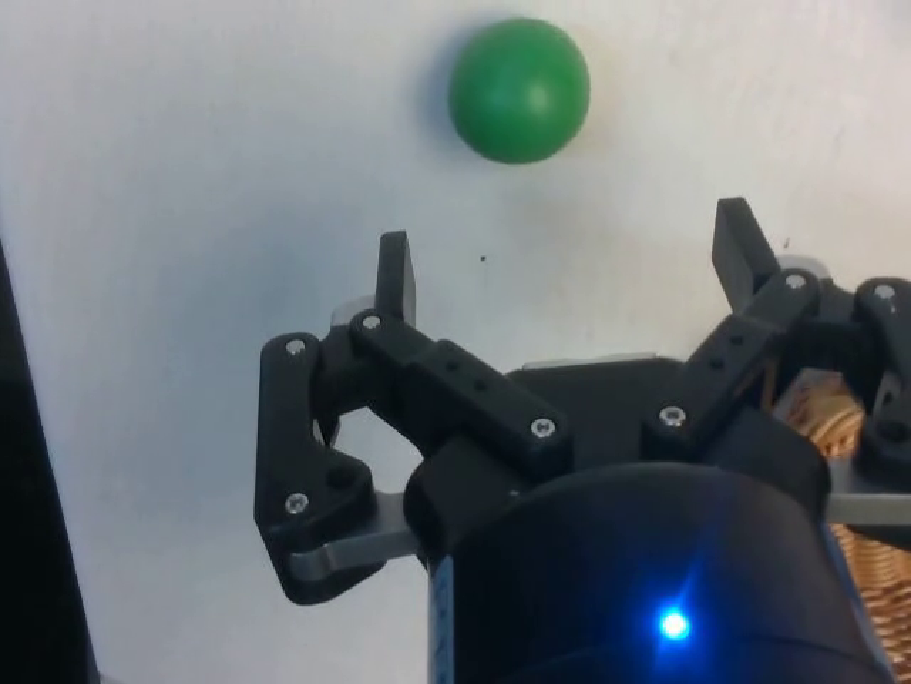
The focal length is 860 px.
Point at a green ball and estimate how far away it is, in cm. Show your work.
Position in the image: (520, 89)
Opposite edges: (449, 91), (590, 91)
Span in the image = 590 − 449 = 141 px
Actual span ≈ 4.3 cm
Distance from the camera = focal length × actual span ÷ span in the image = 860 × 4.3 ÷ 141 = 26.2 cm
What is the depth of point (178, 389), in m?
0.375
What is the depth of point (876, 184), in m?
0.311
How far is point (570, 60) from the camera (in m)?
0.256
